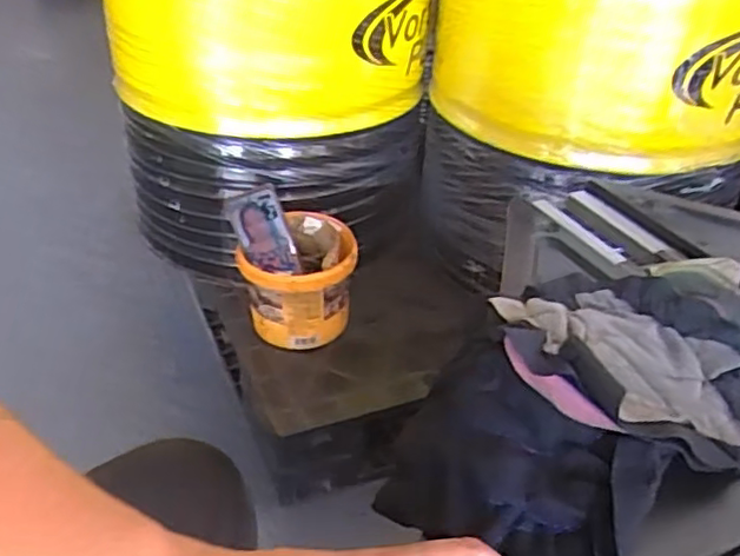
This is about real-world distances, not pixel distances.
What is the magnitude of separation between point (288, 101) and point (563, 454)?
0.880m

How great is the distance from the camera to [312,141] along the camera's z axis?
116.7 cm

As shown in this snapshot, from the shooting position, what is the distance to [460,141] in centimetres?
121.3

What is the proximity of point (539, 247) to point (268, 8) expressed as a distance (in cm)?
69.2

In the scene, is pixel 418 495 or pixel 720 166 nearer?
pixel 418 495

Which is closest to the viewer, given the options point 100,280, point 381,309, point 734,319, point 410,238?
point 734,319

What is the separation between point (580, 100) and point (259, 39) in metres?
0.487

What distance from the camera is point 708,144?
3.676ft

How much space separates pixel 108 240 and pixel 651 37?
121.9 cm

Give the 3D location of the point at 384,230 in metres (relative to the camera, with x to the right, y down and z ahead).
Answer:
(0.026, -0.084, 1.297)

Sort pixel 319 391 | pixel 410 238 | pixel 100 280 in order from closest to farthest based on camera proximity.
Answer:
pixel 319 391, pixel 410 238, pixel 100 280

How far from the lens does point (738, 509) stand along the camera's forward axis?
0.356 m

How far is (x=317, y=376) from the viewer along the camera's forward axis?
115.1 centimetres

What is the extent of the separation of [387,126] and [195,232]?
1.238ft

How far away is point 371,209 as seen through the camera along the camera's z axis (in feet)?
4.179

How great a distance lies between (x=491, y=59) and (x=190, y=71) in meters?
0.485

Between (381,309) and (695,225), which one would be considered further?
(381,309)

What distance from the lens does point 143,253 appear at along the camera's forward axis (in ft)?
5.267

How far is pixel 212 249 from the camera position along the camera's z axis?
127.3 centimetres

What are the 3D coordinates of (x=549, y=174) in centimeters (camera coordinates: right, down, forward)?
(28.2, -16.2, 114.8)

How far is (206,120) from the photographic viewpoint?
1.141 meters

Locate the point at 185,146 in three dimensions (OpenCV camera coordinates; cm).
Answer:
(-29.8, -21.2, 118.5)

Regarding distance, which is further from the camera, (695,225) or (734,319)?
(695,225)
